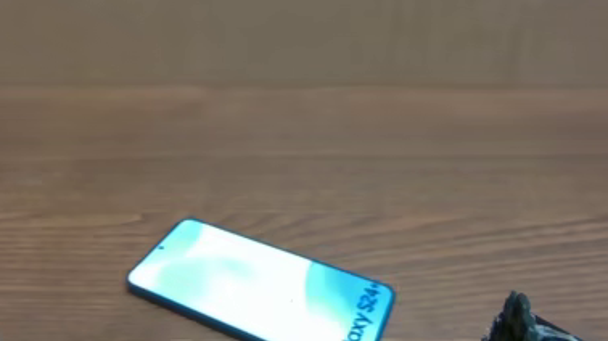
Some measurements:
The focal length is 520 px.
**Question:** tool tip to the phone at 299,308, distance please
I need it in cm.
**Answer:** 22.6 cm

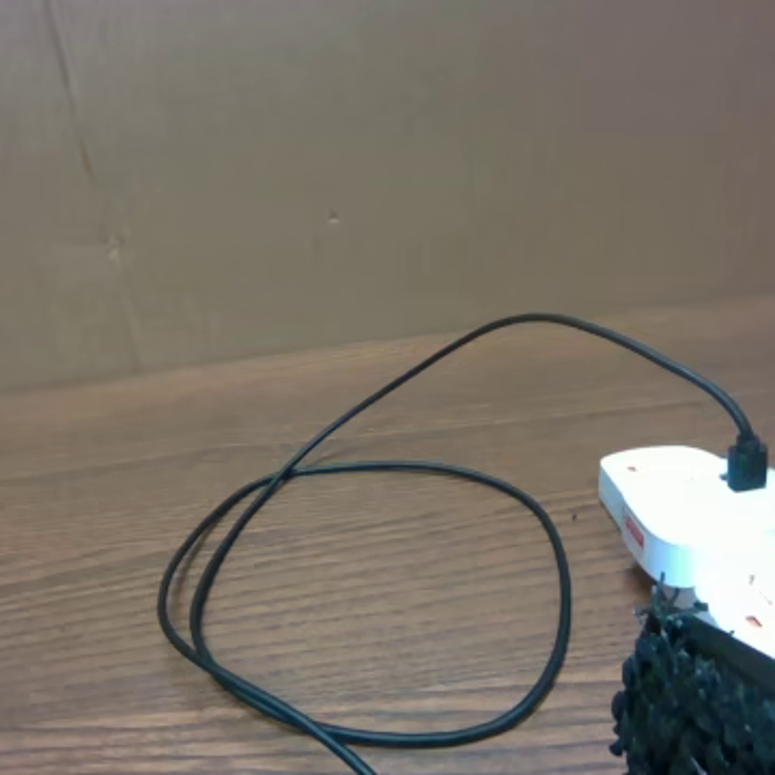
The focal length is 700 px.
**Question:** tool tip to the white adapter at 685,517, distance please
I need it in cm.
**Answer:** 25.6 cm

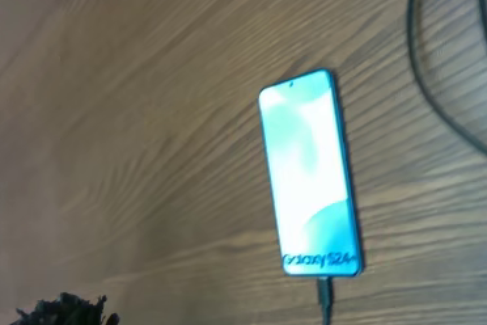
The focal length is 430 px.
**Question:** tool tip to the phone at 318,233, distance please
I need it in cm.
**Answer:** 23.9 cm

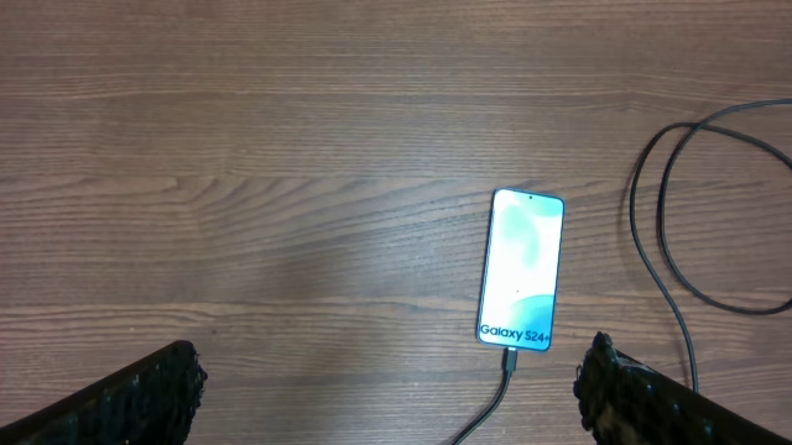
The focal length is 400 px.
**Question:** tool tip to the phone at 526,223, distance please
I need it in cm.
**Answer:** 34.6 cm

